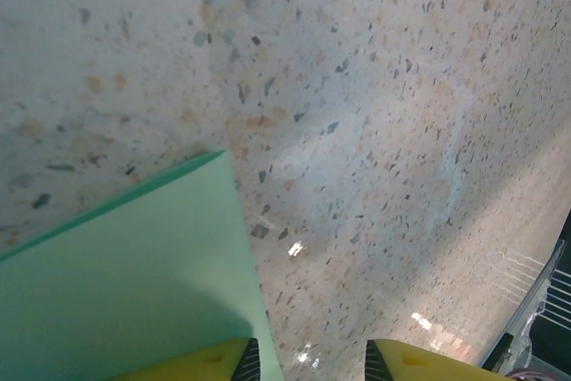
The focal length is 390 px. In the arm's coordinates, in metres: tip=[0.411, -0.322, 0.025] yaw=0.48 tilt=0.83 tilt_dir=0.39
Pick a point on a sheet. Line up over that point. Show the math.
Sheet: at (116, 292)
Where the gripper would land: (273, 325)
Offset right in the image ≈ -0.032 m
Offset up in the image ≈ 0.034 m
Image right, in the arm's axes = (cos(yaw), sin(yaw)) = (cos(0.48), sin(0.48)) = (0.887, 0.462)
Image up, in the arm's axes = (-sin(yaw), cos(yaw)) = (-0.462, 0.887)
Move = offset right · image right + offset up · image up = -0.032 · (0.887, 0.462) + 0.034 · (-0.462, 0.887) = (-0.044, 0.015) m
New position = tip + move = (0.411, -0.322) + (-0.044, 0.015) = (0.367, -0.307) m
Length of the move = √((-0.044)² + 0.015²) = 0.046 m
Lined up before the move (within 0.02 m)? 0.046 ≥ 0.02, so no
